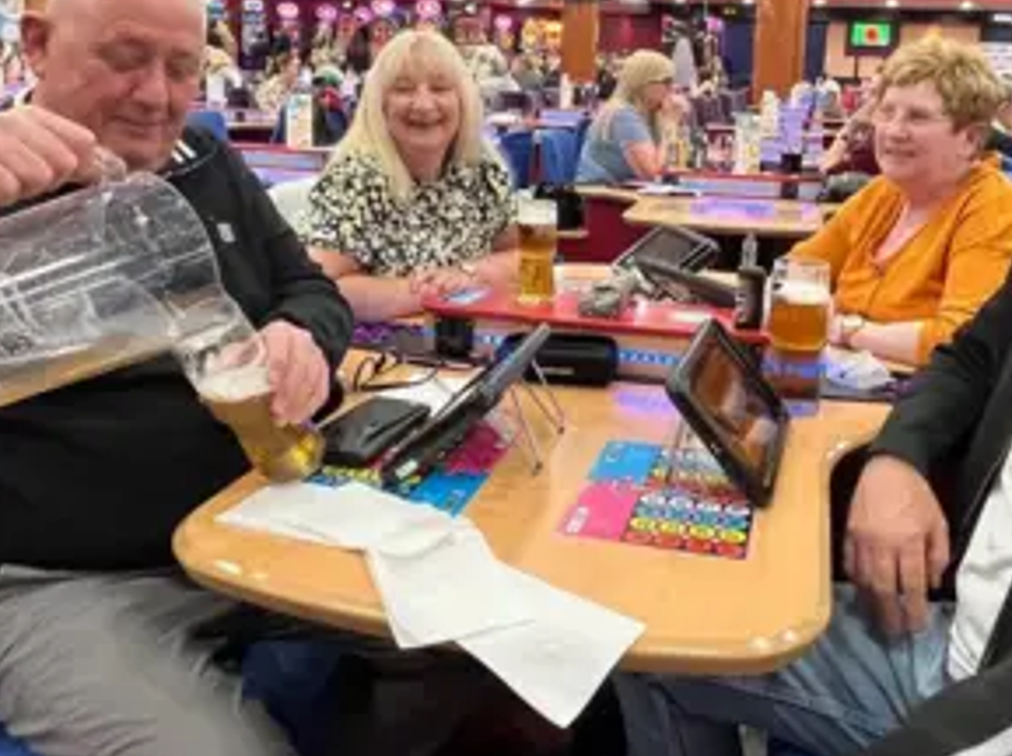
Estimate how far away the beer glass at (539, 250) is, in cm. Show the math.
Edge pixels: (536, 198), (536, 304)
Actual size ≈ 18.7 cm
Size in pixels = 304 - 198 = 106 px
Focal length ≈ 1130 px
Depth = focal length * actual size / size in pixels = 1130 * 18.7 / 106 = 199.3 cm
